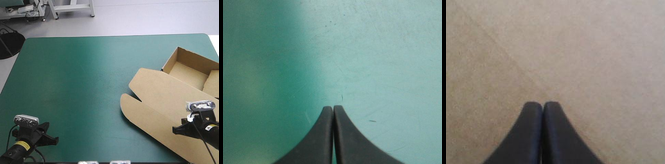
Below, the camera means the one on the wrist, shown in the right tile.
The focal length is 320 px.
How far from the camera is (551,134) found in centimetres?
9.6

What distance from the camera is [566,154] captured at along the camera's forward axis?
0.280 ft

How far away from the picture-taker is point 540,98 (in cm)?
20.3

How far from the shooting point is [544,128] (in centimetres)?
10.4

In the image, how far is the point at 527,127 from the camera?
0.099 metres

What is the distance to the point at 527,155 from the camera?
0.084 m

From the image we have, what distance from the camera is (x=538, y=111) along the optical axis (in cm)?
11.0

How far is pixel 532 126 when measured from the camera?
0.099m

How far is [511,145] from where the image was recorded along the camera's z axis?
0.089 meters

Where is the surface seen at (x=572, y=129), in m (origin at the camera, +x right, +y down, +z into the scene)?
(0.005, 0.014, 0.099)

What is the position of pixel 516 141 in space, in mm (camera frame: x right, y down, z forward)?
(-11, 16, 91)
